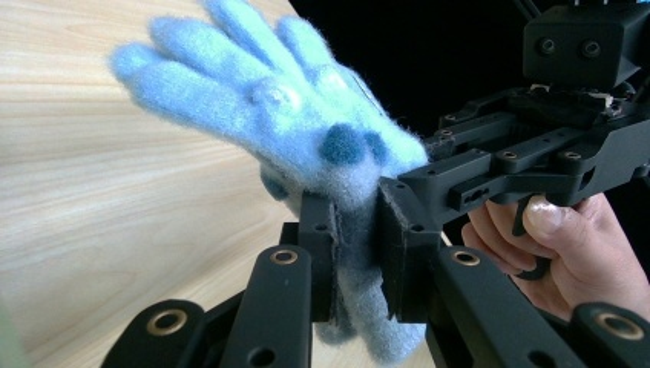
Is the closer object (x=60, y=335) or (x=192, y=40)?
(x=192, y=40)

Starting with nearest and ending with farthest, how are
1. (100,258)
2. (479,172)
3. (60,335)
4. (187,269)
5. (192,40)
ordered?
(192,40)
(479,172)
(60,335)
(100,258)
(187,269)

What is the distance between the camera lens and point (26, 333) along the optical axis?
148 mm

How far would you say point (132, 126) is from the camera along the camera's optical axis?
9.36 inches

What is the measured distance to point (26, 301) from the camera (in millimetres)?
153

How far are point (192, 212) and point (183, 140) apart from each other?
6.4cm

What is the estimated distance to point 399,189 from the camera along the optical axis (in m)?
0.095

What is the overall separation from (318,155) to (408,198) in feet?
0.090

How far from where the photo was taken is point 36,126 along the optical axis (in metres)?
0.193

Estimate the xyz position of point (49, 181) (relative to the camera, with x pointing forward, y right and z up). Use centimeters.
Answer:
(18.4, -15.4, 0.1)

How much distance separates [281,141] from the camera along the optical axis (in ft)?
0.294

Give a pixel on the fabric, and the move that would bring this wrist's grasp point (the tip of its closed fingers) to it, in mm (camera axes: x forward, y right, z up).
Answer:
(356, 253), offset (-21, -1, -12)

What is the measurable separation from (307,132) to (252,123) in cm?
1.6

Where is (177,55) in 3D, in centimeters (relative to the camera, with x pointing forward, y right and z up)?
(8.7, -3.9, 3.4)

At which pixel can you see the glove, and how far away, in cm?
(293, 124), 9.1 cm

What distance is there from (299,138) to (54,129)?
191 mm

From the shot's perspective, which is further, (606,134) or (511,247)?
(511,247)

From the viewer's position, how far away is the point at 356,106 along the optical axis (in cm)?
11.1

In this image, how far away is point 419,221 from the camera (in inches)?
2.97
